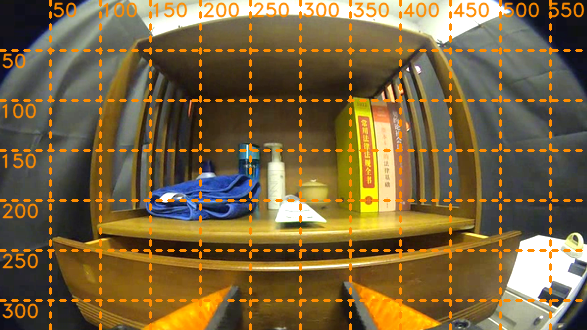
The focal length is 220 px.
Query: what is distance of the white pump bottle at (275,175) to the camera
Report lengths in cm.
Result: ~53.9 centimeters
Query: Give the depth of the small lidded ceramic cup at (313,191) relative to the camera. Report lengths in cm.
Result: ~49.6 centimeters
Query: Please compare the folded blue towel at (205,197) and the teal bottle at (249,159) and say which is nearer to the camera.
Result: The folded blue towel
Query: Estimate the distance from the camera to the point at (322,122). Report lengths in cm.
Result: ~60.1 centimeters
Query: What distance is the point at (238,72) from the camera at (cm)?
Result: ~48.0 centimeters
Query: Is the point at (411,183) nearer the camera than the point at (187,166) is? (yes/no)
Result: Yes
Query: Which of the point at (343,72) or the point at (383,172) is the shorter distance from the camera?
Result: The point at (383,172)
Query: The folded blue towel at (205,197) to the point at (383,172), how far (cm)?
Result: ~33.3 centimeters
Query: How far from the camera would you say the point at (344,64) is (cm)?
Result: ~45.3 centimeters
